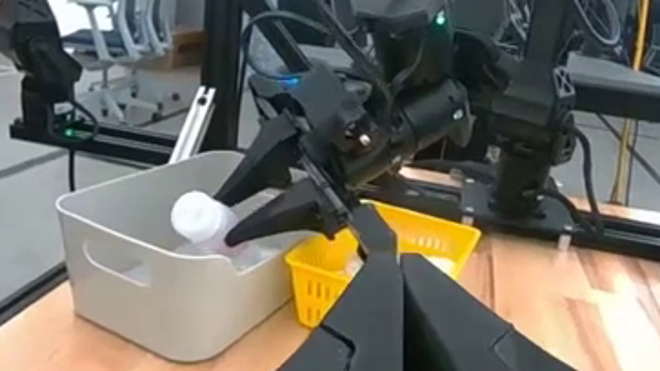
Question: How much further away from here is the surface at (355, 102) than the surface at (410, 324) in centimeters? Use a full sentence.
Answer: The distance from the camera to the surface at (355, 102) exceeds that to the surface at (410, 324) by 30.6cm.

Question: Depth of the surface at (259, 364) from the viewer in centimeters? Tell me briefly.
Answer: Measured from the camera, the surface at (259, 364) is 39.2cm away.

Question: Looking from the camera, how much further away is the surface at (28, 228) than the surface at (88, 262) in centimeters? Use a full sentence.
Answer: Compared with the surface at (88, 262), the surface at (28, 228) is farther from the lens by 187.2cm.

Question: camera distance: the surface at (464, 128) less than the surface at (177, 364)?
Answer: No

